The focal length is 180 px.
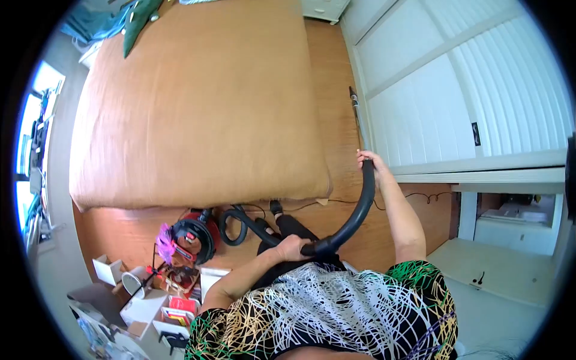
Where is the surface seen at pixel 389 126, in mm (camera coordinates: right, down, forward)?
(700, -399, 1277)

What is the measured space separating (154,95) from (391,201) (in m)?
1.20

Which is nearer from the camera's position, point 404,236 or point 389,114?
point 404,236

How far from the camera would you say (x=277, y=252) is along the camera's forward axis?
529mm

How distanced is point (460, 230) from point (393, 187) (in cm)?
314.5

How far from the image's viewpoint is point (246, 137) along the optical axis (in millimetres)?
809

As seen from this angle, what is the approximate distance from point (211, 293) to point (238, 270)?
0.340 ft

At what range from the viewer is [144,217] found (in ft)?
3.67

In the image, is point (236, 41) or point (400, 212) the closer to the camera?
point (400, 212)

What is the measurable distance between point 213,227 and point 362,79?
1756mm

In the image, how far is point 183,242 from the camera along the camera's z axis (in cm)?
77.9

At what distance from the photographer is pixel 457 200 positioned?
2.00 meters

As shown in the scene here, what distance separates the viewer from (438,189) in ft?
6.07

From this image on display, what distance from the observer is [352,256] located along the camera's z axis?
1922mm

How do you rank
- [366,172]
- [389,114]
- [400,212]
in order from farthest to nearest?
[389,114] → [366,172] → [400,212]

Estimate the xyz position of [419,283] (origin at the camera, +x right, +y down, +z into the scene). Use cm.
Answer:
(19.2, 16.8, 21.0)

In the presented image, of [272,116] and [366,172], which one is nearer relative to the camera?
[366,172]

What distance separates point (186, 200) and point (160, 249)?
36.4 centimetres

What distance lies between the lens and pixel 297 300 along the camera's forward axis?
255 mm

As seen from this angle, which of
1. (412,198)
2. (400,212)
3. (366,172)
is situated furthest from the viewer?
(412,198)

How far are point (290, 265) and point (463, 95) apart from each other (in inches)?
44.94

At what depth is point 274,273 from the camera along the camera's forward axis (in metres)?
0.51

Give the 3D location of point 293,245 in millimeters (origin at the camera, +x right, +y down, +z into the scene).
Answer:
(-19, 207, 536)
